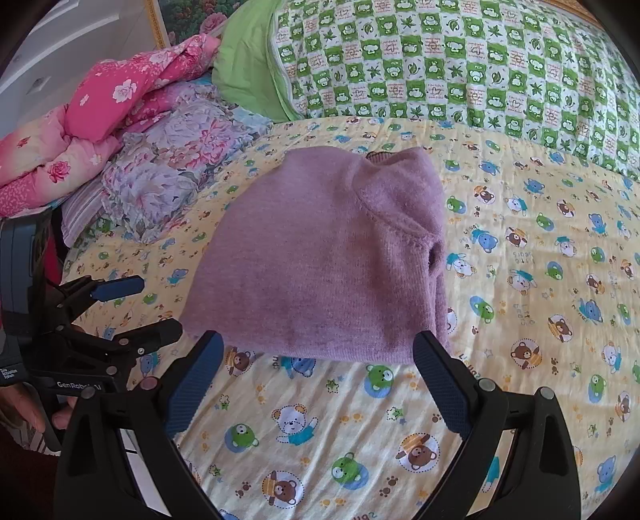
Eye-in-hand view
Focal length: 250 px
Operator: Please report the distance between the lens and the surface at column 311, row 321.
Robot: Roughly 16.4 centimetres from the viewpoint.
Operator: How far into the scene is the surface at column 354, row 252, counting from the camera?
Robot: The surface at column 354, row 252 sits about 18.9 centimetres away.
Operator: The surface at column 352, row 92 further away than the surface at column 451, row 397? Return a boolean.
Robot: True
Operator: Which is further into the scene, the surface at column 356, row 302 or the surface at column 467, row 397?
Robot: The surface at column 356, row 302.
